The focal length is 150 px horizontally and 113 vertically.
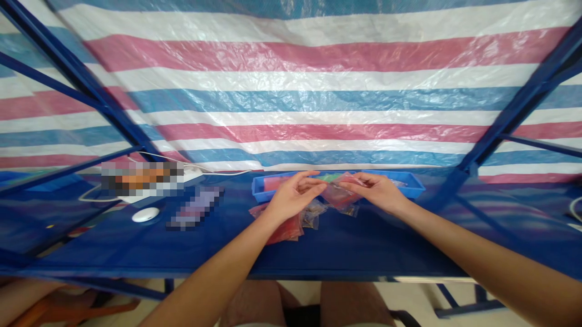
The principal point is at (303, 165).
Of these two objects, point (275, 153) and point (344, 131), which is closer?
point (344, 131)

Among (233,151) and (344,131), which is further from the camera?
(233,151)

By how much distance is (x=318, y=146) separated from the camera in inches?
21.97

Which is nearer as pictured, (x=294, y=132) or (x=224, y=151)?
(x=294, y=132)

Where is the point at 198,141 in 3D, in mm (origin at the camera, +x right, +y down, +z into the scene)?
(-406, -122, 571)

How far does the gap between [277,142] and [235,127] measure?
5.94 inches

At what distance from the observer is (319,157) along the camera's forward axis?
58.5 centimetres

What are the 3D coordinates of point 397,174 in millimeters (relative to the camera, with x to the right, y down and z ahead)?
(290, 38, 457)

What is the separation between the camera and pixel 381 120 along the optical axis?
510 mm

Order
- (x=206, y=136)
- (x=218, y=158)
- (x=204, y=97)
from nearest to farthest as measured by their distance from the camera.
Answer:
(x=204, y=97) < (x=206, y=136) < (x=218, y=158)

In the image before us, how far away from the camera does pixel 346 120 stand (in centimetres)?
50.4

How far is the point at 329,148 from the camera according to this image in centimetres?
56.6

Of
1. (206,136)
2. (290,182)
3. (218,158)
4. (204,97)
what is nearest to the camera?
(290,182)

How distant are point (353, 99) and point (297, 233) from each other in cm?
52.2

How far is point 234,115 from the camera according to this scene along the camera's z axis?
18.61 inches

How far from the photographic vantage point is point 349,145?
1.864ft

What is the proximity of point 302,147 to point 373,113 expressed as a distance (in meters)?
0.28

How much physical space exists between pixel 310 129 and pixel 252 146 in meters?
0.22

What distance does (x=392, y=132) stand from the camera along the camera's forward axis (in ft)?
1.76

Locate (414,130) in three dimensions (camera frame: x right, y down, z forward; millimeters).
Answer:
(385, -159, 513)

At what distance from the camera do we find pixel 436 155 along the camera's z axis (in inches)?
21.85

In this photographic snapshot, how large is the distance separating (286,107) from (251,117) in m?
0.12

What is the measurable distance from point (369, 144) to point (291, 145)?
0.30 metres
